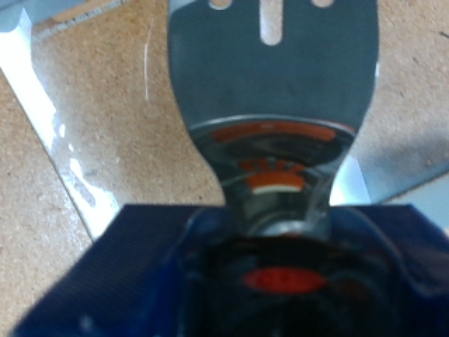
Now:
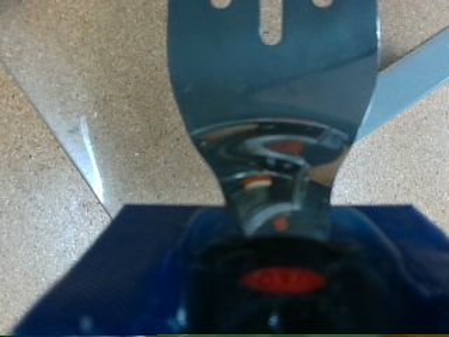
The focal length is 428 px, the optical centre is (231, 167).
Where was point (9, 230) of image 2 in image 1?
[2, 265]
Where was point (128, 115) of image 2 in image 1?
[145, 158]
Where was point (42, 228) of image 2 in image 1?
[38, 267]
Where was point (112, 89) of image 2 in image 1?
[133, 127]
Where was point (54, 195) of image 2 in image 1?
[54, 234]
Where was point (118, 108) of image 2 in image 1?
[136, 149]
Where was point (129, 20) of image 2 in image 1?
[161, 55]
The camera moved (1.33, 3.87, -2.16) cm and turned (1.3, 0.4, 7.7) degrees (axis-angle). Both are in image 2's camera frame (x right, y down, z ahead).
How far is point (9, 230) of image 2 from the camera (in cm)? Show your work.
Match in image 1: (2, 265)
Lens distortion: small
Corrected for the turn = (2, 265) rotated by (-1.3, -0.4, -7.7) degrees = (13, 306)
Disparity in y = 306 - 230 = 76 px
Pixels from centre = 306 - 167 = 139 px
Depth = (focal length × move down - pixels from centre × move ahead) / disparity = (428 × 3.87 - 139 × (-2.16)) / 76 = (1656.36 - (-300.24)) / 76 = 1956.6 / 76 = 25.7 cm
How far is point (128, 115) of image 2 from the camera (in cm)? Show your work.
Match in image 1: (145, 158)
Lens distortion: small
Corrected for the turn = (145, 158) rotated by (-1.3, -0.4, -7.7) degrees = (142, 179)
Disparity in y = 179 - 115 = 64 px
Pixels from centre = 179 - 167 = 12 px
Depth = (focal length × move down - pixels from centre × move ahead) / disparity = (428 × 3.87 - 12 × (-2.16)) / 64 = (1656.36 - (-25.92)) / 64 = 1682.28 / 64 = 26.3 cm
